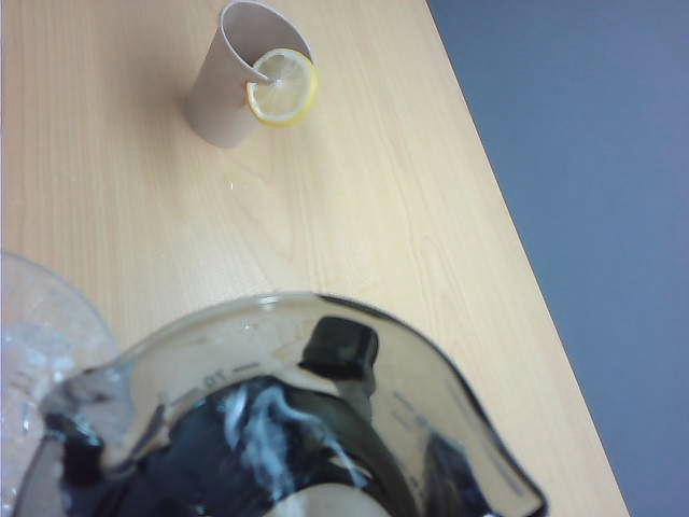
**Checking: how far is the spot at (144, 41) from my camera right now (cm)? Roughly is fine.**
about 40 centimeters

**Which is further off, the spot at (564, 433) or the spot at (399, 93)?**
the spot at (399, 93)

**Distance of the spot at (654, 461) from the lens (cm)? Roughly is fine.**
about 53 centimeters

